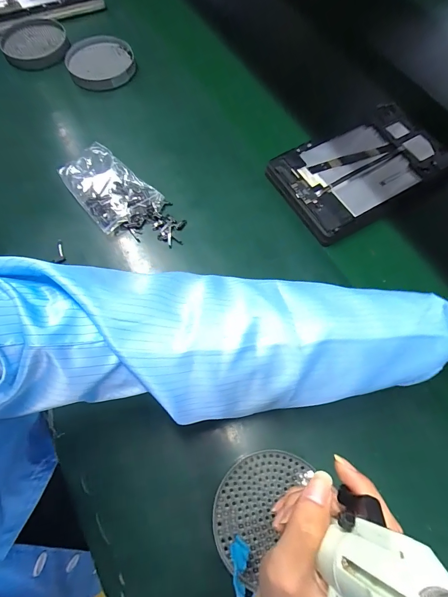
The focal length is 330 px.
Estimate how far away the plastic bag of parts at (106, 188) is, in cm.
46.3
